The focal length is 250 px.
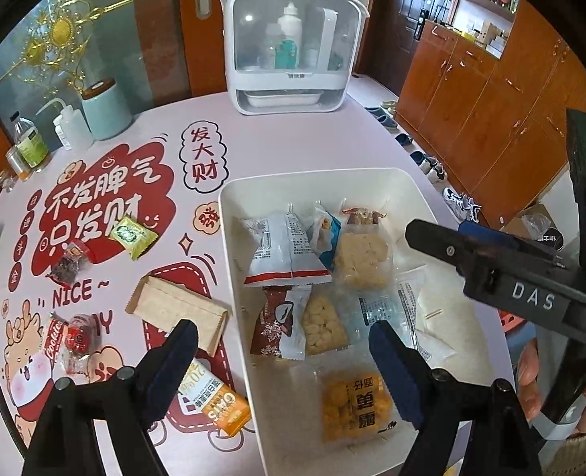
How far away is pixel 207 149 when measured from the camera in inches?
16.18

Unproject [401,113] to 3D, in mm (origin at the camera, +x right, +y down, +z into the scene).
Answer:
(952, -1102, 1814)

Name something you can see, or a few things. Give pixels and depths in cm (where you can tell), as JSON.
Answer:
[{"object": "orange oat bar", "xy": [218, 403], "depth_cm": 19.7}, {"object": "pale yellow clear-wrapped cake", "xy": [362, 259]}, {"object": "white bin", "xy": [241, 242], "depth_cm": 27.8}, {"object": "dark red packet", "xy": [277, 327], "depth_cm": 22.2}, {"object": "pink printed bench", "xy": [282, 146], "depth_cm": 43.0}, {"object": "green sweet", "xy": [134, 233], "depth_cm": 29.0}]

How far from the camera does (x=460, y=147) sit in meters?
1.377

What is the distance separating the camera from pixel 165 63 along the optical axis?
0.444 metres

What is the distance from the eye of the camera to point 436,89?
1.362 m

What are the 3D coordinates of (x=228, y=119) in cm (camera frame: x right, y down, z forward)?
(-13.1, -25.4, 46.9)

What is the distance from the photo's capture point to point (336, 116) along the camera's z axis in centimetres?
50.9

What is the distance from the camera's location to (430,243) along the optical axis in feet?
0.399

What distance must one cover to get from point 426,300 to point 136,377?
1.051 ft

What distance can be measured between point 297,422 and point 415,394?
0.647 ft

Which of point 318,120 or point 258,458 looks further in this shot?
point 318,120

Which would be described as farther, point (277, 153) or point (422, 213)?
point (277, 153)

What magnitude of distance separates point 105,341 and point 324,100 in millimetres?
595

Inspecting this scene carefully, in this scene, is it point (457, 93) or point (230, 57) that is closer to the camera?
point (230, 57)

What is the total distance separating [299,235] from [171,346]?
19.0 cm

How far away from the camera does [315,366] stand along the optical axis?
0.204 meters

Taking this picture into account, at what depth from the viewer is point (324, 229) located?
0.299 meters
